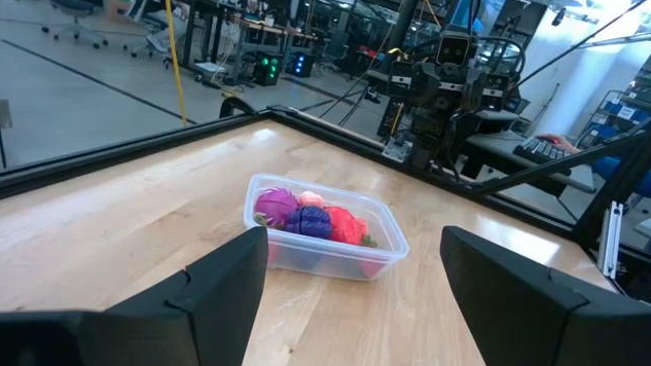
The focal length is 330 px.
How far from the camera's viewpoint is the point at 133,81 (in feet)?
10.582

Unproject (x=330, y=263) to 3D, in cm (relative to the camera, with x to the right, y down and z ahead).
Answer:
(0.5, 8.2, 33.5)

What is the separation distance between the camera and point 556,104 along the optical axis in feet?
12.195

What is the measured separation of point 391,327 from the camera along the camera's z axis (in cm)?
31.2

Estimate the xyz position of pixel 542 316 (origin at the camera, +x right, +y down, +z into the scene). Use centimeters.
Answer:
(4.2, 2.6, 6.3)

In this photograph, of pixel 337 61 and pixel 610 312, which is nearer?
pixel 610 312

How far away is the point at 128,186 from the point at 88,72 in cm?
351.6

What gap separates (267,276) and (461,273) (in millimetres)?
260

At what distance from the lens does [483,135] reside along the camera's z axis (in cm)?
112.1

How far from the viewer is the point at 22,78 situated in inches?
100.38

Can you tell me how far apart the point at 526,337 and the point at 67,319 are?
0.079 metres

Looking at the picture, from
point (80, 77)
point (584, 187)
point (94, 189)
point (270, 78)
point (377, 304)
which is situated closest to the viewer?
point (377, 304)

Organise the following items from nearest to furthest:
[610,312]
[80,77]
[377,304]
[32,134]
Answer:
1. [610,312]
2. [377,304]
3. [32,134]
4. [80,77]

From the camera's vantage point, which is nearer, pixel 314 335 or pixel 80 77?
pixel 314 335

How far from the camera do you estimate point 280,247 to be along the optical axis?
319 millimetres

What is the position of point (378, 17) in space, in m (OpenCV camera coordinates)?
(0.688, -2.121, 4.274)

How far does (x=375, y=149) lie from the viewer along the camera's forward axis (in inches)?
30.52

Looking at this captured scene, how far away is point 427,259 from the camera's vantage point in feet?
1.432

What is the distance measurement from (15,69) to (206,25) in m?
1.864

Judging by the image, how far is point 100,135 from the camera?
2.156 meters

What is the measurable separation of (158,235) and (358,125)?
3.002 m

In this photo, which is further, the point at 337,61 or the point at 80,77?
the point at 337,61

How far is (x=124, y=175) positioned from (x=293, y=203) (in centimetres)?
21.5
